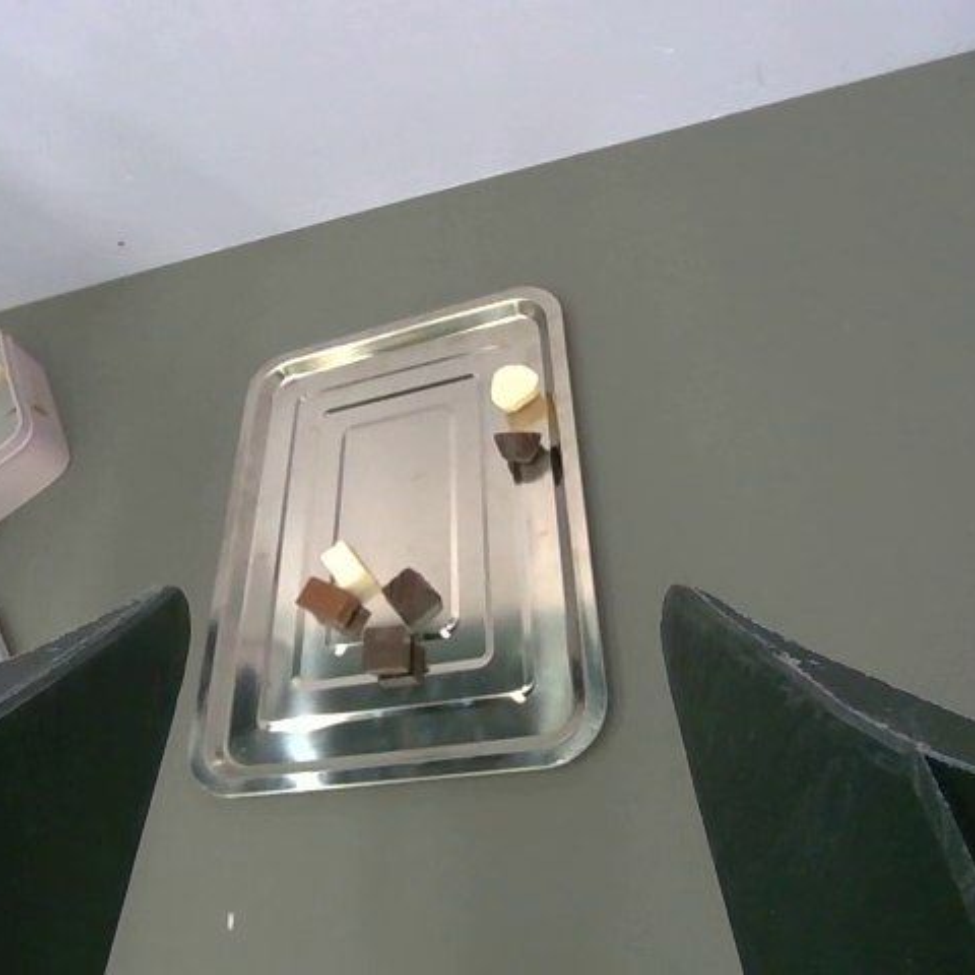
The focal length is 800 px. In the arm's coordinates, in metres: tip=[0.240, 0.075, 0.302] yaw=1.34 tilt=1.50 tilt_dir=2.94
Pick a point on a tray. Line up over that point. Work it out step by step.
Tray: at (368, 447)
Where the gripper would land: (651, 875)
Error right in the image: about -0.157 m
Error up in the image: about 0.293 m
Image right, in the arm's axes = (cos(yaw), sin(yaw)) = (cos(1.34), sin(1.34)) = (0.229, 0.973)
Image up, in the arm's axes = (-sin(yaw), cos(yaw)) = (-0.973, 0.229)
Move = error right * image right + error up * image up = -0.157 * (0.229, 0.973) + 0.293 * (-0.973, 0.229) = (-0.321, -0.086) m
Goal = tip + move = (0.240, 0.075) + (-0.321, -0.086) = (-0.081, -0.011) m
Length of the move = sqrt((-0.321)^2 + (-0.086)^2) = 0.332 m
Lined up before the move (within 0.02 m)? 0.332 >= 0.02, so no
